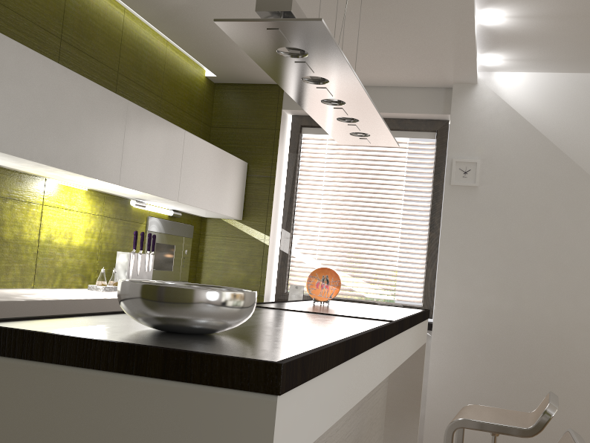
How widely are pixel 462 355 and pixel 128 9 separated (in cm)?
299

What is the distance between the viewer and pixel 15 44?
2578 mm

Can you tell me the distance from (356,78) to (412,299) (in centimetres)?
271

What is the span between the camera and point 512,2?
3357 millimetres

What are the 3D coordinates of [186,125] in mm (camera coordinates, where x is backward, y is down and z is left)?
(-4724, -673, 762)

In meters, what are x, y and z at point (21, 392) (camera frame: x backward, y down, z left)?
(-1.23, 0.32, 0.50)

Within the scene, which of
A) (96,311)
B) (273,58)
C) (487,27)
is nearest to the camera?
(273,58)

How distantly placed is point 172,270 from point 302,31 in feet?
9.72

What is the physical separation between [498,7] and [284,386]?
292 centimetres

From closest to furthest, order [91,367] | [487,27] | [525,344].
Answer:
1. [91,367]
2. [487,27]
3. [525,344]

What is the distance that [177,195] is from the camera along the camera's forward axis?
3933 millimetres

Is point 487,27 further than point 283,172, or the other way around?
point 283,172

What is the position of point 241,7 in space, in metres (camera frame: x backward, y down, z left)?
(-3.58, -1.14, 0.29)

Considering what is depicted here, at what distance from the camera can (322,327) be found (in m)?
1.95

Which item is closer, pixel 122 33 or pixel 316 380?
pixel 316 380

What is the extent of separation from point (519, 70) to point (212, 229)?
246cm

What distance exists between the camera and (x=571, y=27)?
11.8 feet

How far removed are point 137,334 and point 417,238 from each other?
363 centimetres

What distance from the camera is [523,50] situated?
13.1ft

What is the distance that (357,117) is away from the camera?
2899 millimetres

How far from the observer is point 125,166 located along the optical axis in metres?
3.36

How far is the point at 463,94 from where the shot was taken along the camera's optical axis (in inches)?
176

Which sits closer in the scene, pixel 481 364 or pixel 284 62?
pixel 284 62
